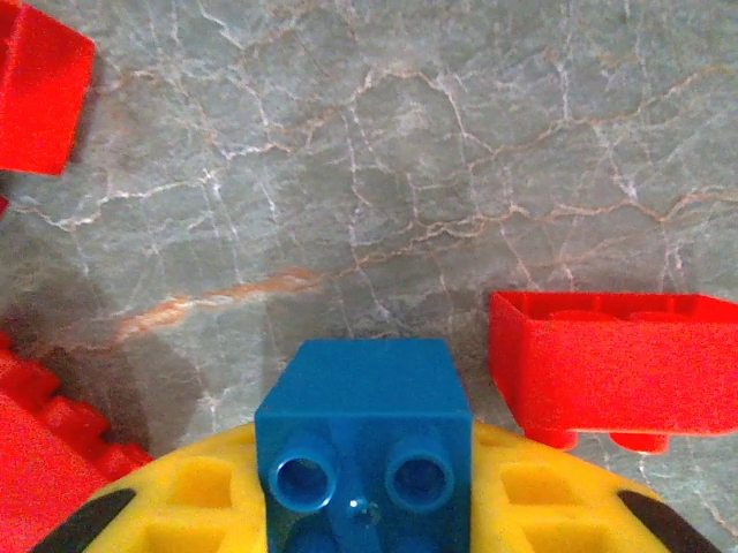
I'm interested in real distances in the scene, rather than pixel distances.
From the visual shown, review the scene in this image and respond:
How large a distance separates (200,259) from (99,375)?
0.136 ft

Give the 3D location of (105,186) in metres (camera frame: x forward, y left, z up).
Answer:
(0.109, 0.066, 0.021)

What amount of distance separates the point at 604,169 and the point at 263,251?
0.081 m

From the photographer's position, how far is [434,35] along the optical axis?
3.93 inches

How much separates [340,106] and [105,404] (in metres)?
0.097

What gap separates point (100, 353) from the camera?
4.51 inches

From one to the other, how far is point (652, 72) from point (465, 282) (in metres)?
0.061

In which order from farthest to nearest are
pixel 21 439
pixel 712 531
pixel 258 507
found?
pixel 712 531 → pixel 21 439 → pixel 258 507

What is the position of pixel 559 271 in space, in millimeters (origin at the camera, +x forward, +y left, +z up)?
(104, -43, 0)

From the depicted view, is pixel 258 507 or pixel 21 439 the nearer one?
pixel 258 507

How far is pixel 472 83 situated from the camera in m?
0.100

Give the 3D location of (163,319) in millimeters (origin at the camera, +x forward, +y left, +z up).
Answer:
(112, 53, -12)

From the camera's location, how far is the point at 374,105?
10.3 cm

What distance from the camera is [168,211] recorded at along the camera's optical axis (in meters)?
0.109

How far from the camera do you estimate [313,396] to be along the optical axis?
7.1 centimetres

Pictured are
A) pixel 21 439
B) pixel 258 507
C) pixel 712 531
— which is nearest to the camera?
pixel 258 507

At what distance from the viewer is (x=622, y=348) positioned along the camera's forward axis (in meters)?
0.073

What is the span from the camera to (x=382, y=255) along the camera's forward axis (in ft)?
0.349

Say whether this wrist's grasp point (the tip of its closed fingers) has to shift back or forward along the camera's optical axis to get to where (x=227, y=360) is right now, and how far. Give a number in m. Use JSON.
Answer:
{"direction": "forward", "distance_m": 0.019}

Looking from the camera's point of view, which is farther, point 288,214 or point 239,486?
point 288,214

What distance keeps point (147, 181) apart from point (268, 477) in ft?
0.260

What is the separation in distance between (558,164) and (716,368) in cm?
5.1

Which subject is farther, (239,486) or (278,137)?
(278,137)

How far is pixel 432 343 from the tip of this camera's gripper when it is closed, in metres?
0.024

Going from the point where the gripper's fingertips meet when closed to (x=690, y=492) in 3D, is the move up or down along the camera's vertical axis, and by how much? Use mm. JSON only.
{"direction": "down", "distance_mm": 18}

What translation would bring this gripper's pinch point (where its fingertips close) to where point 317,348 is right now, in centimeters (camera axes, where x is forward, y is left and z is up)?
(0.2, 1.2, 1.9)

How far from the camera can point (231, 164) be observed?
0.107 m
